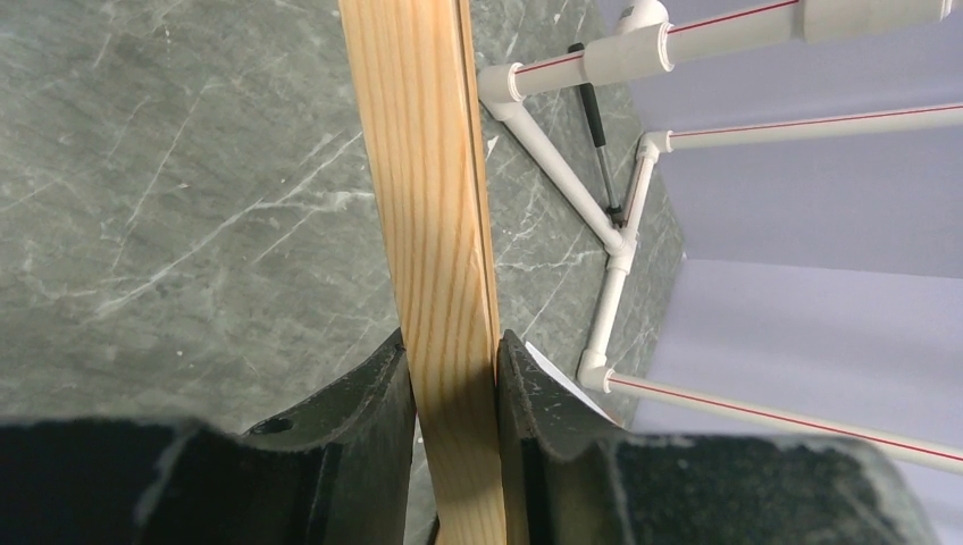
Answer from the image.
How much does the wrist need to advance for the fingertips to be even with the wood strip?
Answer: Approximately 14 millimeters.
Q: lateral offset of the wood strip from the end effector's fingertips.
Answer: Estimate: 8 millimeters left.
